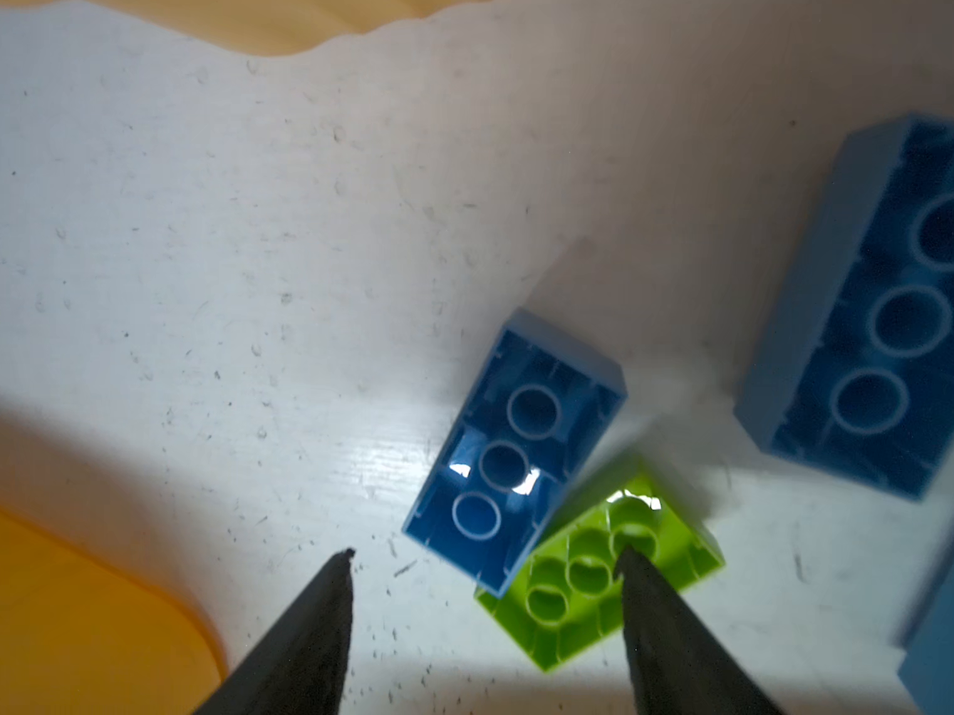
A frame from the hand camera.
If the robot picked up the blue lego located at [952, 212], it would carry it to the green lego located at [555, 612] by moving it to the left in the frame.
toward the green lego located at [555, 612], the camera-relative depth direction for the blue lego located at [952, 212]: farther
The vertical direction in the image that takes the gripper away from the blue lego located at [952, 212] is down.
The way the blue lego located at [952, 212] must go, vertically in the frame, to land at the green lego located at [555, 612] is down.
